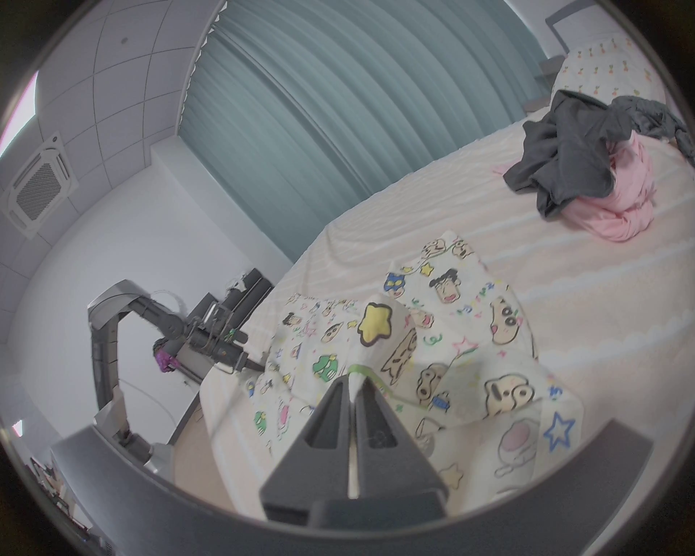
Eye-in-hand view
**Question:** the depth at the point at (261, 186)? (Unit: inches) Tell me briefly.
**Answer:** 74.7 inches, roughly.

**Question:** Let me know the depth of the point at (257, 260). (Unit: inches) Tell me briefly.
**Answer:** Roughly 93.1 inches.

**Question:** So how far away from us is the point at (331, 194) in this picture? (Unit: inches) Tell me briefly.
**Answer:** 67.0 inches from the camera.

